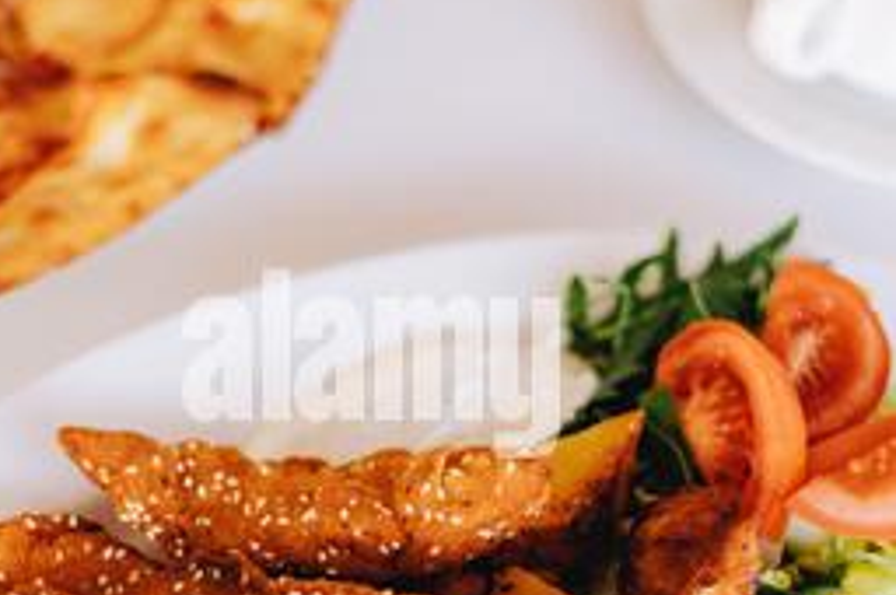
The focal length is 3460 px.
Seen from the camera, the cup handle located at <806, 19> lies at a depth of 103.4 cm.
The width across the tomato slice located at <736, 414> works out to 3.1 cm.
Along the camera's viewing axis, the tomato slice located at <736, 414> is 89.6 cm out.
